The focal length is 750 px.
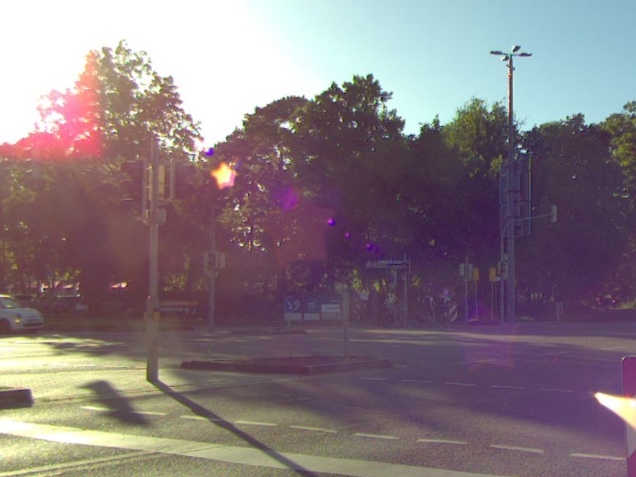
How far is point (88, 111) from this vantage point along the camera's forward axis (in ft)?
172

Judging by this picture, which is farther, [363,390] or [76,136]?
[76,136]

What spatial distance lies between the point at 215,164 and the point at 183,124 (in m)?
9.77

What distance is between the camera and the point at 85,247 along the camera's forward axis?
50.6 meters

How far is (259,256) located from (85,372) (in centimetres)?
3717

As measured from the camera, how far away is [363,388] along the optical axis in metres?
10.2

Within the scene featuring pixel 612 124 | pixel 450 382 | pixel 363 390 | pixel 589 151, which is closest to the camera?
pixel 363 390

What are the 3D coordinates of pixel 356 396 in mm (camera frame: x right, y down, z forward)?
(508, 1925, 9472)

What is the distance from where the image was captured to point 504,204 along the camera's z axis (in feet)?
135

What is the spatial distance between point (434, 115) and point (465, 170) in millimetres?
4791

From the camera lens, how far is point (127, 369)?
41.3 feet

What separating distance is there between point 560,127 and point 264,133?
26.2m

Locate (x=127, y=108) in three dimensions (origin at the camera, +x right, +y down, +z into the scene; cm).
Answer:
(-1250, -828, 5250)

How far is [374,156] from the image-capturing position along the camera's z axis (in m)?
56.5

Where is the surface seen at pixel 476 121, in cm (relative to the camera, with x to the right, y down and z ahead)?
(1399, -990, 6538)

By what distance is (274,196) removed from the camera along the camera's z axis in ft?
171

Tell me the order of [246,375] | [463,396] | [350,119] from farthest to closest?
[350,119] → [246,375] → [463,396]

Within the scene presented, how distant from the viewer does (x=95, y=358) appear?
15.2 m

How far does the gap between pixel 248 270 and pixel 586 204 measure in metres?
29.3

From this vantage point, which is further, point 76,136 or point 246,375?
point 76,136

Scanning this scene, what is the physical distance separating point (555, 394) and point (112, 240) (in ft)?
149

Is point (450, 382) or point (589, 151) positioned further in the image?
point (589, 151)

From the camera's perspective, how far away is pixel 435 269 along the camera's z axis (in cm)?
5313
